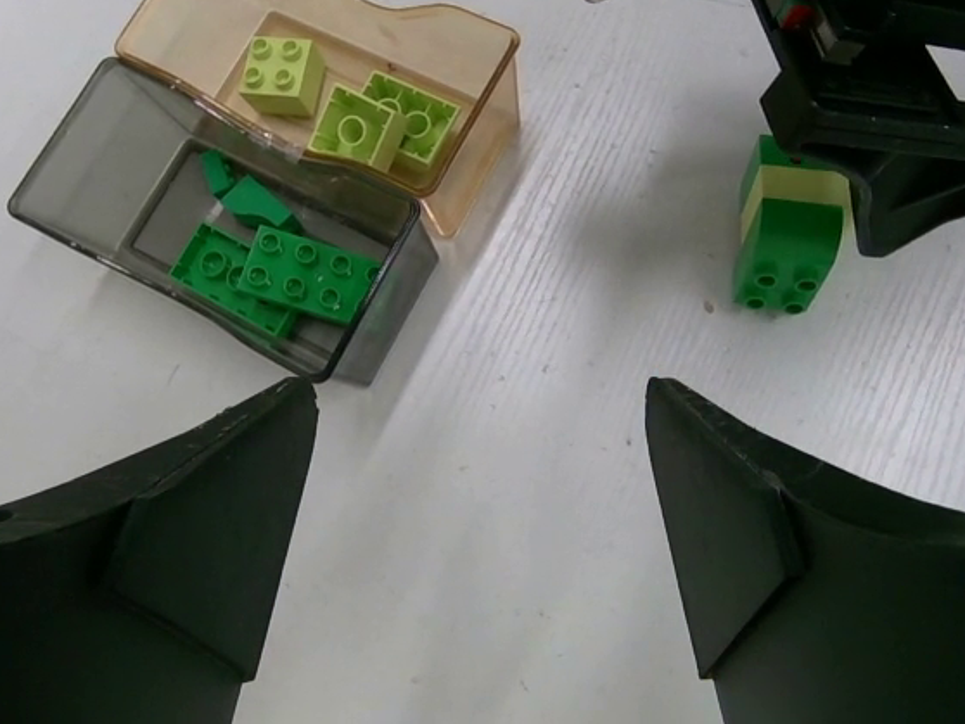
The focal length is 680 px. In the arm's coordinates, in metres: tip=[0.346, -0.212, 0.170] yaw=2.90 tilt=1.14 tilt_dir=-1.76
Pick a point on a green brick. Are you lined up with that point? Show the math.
Green brick: at (306, 275)
Spot straight below the gripper: (532, 442)
Offset right in the image ≈ -0.096 m
Offset up in the image ≈ 0.073 m
Image right, in the arm's axes = (cos(yaw), sin(yaw)) = (cos(2.90), sin(2.90)) = (-0.971, 0.239)
Image up, in the arm's axes = (-sin(yaw), cos(yaw)) = (-0.239, -0.971)
Move = offset right * image right + offset up * image up = -0.096 * (-0.971, 0.239) + 0.073 * (-0.239, -0.971) = (0.076, -0.094) m
New position = tip + move = (0.346, -0.212) + (0.076, -0.094) = (0.422, -0.306) m
Distance to move = sqrt(0.076^2 + (-0.094)^2) = 0.121 m
Lined up (within 0.02 m)? 0.121 >= 0.02, so no
